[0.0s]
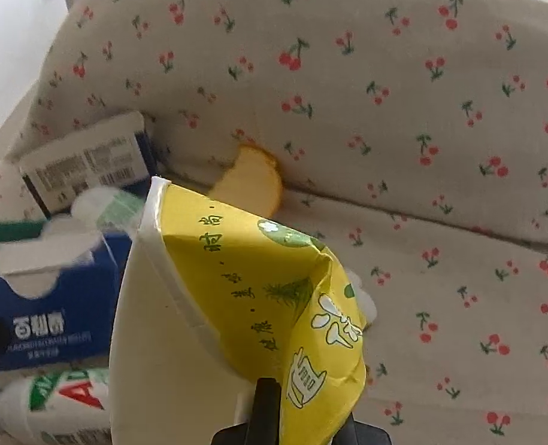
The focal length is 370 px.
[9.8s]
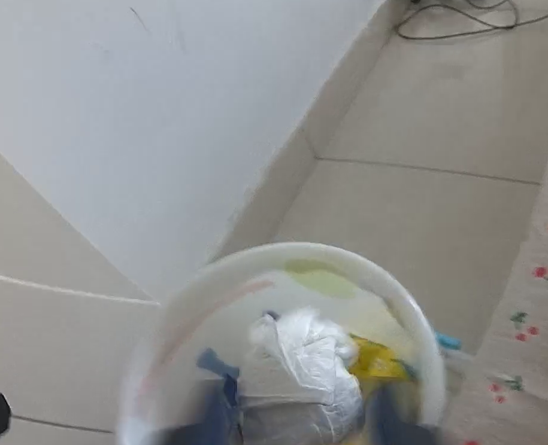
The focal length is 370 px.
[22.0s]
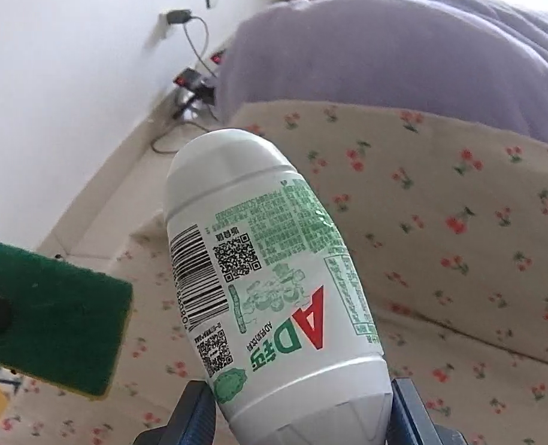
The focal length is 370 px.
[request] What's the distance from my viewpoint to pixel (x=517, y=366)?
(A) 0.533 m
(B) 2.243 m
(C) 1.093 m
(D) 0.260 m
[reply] (D) 0.260 m
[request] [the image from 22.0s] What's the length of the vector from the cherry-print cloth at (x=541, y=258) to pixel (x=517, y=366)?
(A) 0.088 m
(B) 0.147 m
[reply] (A) 0.088 m
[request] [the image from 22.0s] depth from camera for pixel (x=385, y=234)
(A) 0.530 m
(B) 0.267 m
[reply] (B) 0.267 m
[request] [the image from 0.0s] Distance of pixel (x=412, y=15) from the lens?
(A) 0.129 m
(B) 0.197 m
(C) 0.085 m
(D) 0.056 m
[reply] (B) 0.197 m
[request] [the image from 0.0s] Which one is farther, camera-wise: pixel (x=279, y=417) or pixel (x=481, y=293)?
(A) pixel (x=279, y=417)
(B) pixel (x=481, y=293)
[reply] (B) pixel (x=481, y=293)
